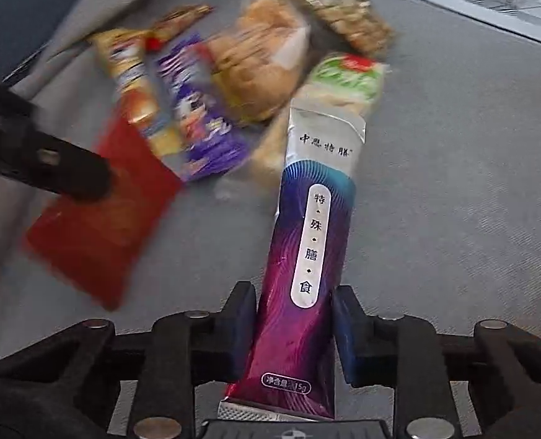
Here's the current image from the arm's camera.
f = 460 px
Question: Is the spot at pixel column 396, row 283 farther from the camera than the spot at pixel column 352, row 53, or is it the other way around?
Answer: The spot at pixel column 352, row 53.

Question: If I drew a straight line from the spot at pixel column 402, row 234 to the spot at pixel column 366, row 65, how long would it be, in meters?
Answer: Approx. 0.105 meters.

Question: distance camera the spot at pixel column 483, row 238
Use meters.
Answer: Approx. 0.216 meters.

Question: How distant is the spot at pixel column 425, row 90 from the spot at pixel column 352, row 53, in meters?
Answer: Approx. 0.056 meters.

Question: what is distance of the spot at pixel column 425, row 90 to the camera
Use meters.
Answer: Approx. 0.280 meters.

